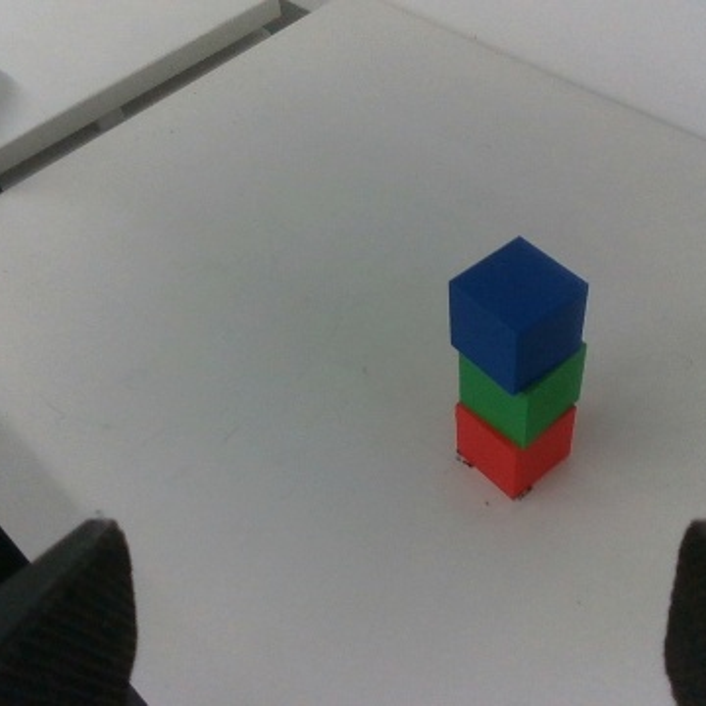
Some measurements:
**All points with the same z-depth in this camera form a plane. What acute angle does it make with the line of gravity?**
52°.

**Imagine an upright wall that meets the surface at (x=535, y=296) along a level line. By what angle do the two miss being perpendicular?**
2°.

